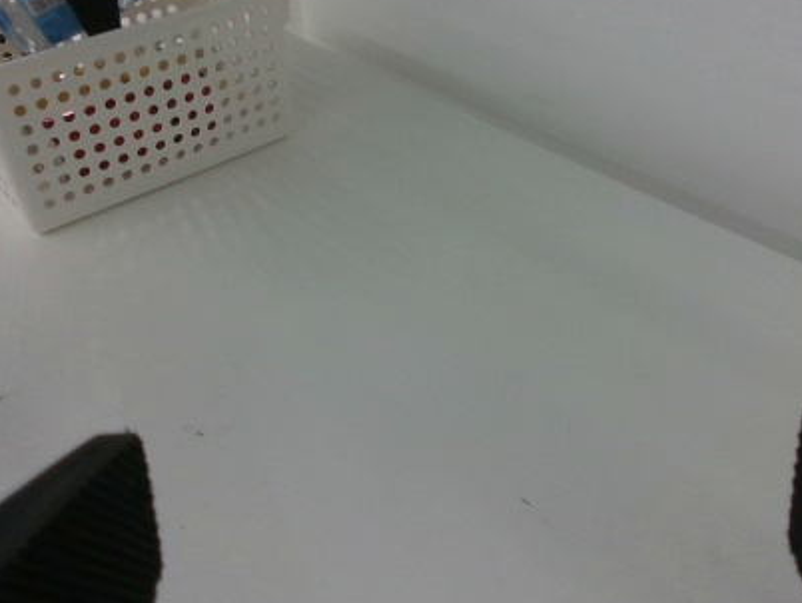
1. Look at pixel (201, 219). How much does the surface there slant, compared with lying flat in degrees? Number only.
0
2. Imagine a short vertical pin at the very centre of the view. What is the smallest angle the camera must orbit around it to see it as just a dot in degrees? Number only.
48
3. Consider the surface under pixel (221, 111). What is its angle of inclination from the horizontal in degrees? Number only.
84
